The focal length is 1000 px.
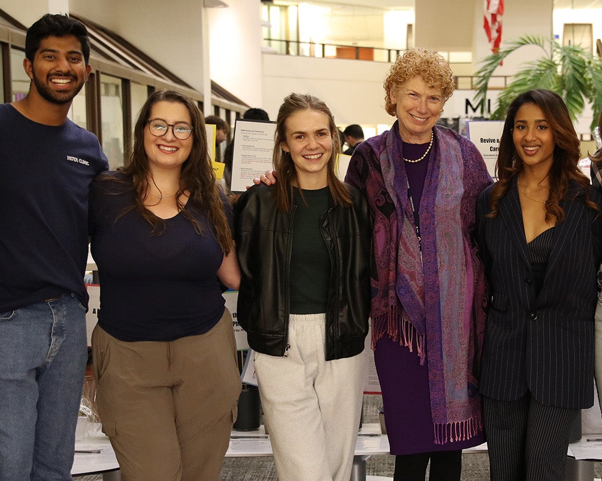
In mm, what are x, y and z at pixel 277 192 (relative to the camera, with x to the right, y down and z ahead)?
(-84, -172, 3679)

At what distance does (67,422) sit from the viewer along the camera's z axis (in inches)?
148

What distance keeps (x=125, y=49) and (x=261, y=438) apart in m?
12.3

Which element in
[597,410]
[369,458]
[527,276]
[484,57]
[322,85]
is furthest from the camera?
[322,85]

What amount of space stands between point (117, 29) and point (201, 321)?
14.2 metres

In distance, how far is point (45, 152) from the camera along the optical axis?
3586 millimetres

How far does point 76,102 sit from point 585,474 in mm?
8653

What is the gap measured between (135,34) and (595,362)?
1447 centimetres

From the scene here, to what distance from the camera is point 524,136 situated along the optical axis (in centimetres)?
347

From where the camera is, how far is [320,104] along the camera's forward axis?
12.0 feet

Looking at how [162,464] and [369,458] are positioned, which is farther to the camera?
[369,458]

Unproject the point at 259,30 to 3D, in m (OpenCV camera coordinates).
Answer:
(-1.01, -5.26, 25.51)

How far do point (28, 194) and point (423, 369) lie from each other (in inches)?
59.9

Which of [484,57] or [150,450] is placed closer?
[150,450]

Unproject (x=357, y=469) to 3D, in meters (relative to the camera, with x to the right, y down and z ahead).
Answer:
(0.25, 1.03, 4.45)

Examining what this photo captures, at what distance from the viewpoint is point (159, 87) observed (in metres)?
15.1

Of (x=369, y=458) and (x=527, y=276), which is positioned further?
(x=369, y=458)

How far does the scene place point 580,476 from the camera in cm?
483

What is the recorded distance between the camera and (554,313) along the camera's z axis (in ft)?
11.4

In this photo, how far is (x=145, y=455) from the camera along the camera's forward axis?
3.70 meters

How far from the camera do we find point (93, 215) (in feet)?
12.0

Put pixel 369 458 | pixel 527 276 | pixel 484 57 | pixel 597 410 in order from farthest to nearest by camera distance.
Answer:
pixel 484 57, pixel 369 458, pixel 597 410, pixel 527 276

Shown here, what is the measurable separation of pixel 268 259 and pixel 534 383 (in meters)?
1.05
